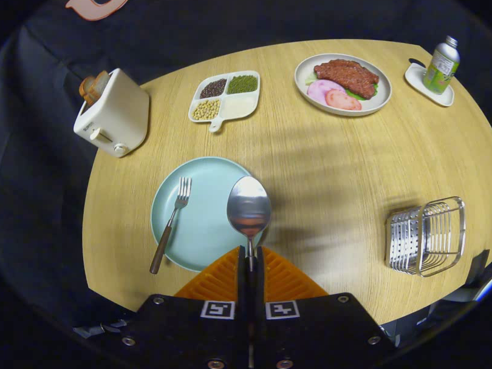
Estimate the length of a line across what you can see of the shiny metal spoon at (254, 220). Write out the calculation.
Actual size ≈ 3.0 cm
Edges: (235, 229), (270, 214)
Apparent size = √((270 − 235)² + (229 − 214)²) = 38 px
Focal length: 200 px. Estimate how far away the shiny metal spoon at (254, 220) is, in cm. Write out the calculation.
Distance from the camera = focal length × actual size / apparent size = 200 × 3.0 / 38 = 15.8 cm
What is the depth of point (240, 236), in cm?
29.1
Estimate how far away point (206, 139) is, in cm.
39.9
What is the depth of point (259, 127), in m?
0.374
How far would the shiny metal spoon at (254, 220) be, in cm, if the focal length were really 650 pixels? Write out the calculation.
Distance from the camera = focal length × actual size / apparent size = 650 × 3.0 / 38 = 51.3 cm
